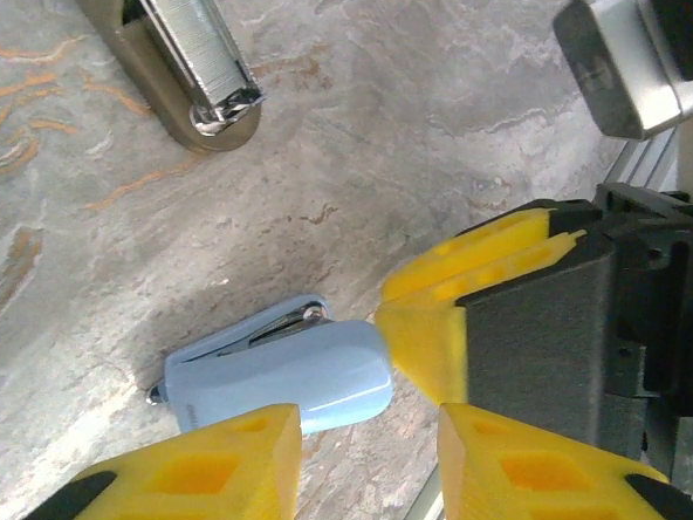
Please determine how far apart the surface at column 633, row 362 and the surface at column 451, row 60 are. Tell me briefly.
Roughly 143 mm.
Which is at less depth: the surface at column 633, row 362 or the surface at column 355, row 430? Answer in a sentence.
The surface at column 633, row 362 is nearer the lens.
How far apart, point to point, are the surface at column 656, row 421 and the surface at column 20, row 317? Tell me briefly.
Best guess: 160 mm.
